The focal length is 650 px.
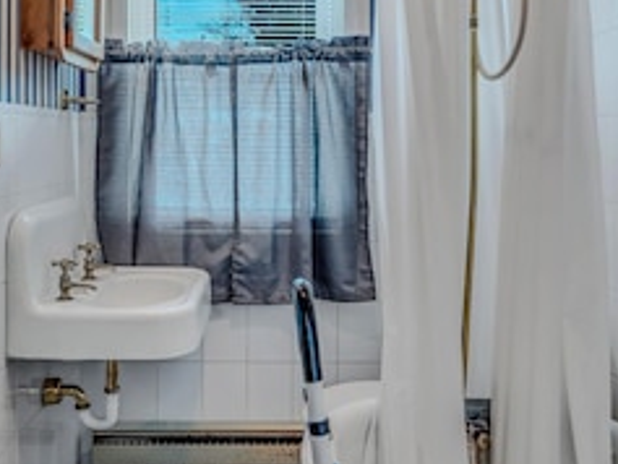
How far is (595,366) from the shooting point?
141 cm

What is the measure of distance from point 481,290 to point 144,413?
4.51 ft

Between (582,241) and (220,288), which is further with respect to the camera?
(220,288)

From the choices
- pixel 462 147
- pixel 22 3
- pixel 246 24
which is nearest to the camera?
pixel 462 147

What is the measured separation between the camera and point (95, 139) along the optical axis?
2.22 meters

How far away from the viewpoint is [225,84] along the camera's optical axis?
7.25 ft

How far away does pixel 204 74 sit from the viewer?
2.20 meters

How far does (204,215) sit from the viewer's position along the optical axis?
89.3 inches

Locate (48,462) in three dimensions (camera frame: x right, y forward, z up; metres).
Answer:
(-0.79, 2.01, -0.67)

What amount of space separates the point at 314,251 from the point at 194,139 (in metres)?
0.57

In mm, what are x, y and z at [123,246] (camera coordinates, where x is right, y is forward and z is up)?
(-648, 2256, -37)

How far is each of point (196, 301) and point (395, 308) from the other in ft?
2.27

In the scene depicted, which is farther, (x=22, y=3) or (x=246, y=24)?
(x=246, y=24)

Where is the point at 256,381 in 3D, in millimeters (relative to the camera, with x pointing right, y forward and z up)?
(-192, 2358, -504)

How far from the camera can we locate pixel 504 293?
55.7 inches

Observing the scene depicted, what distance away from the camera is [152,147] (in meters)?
2.23

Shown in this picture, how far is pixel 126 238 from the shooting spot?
2.25 m

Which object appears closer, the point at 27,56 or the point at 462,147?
the point at 462,147

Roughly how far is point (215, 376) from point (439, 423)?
1.14m

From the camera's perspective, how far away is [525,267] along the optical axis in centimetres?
140

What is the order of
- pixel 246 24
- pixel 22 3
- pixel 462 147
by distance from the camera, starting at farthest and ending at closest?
1. pixel 246 24
2. pixel 22 3
3. pixel 462 147

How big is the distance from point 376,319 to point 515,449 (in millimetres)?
915

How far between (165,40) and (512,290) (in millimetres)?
1469
